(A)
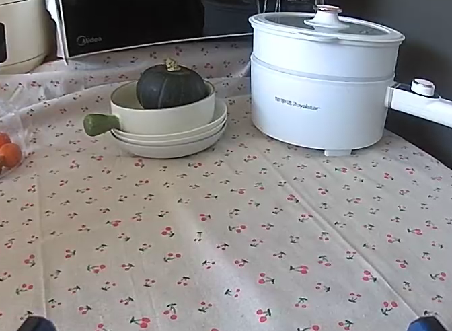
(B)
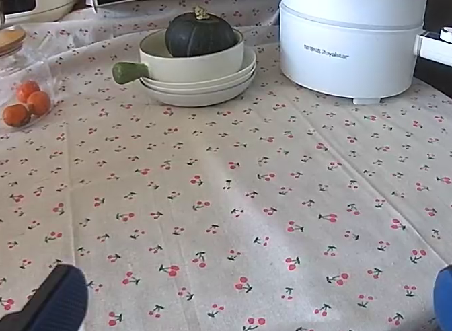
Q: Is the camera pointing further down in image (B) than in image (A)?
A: yes
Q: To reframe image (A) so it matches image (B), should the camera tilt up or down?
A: down
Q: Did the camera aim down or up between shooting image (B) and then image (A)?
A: up
